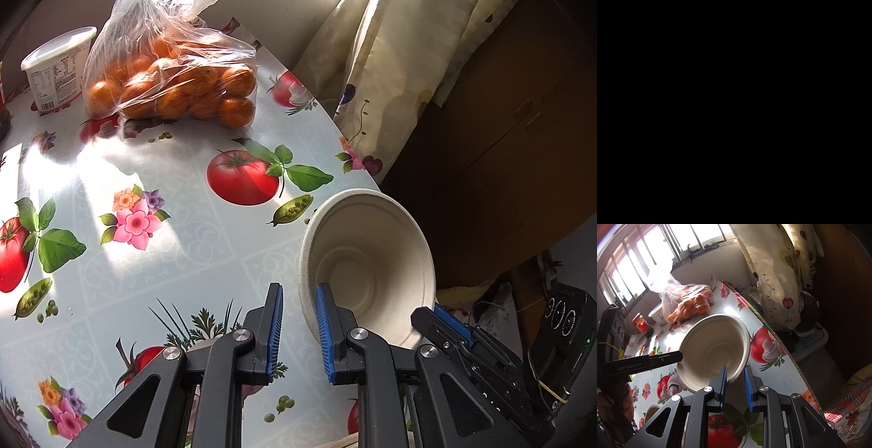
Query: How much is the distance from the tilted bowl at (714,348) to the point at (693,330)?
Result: 0.053 m
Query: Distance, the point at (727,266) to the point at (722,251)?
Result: 0.105 m
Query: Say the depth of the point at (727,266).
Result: 0.484 m
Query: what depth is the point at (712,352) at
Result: 0.201 m
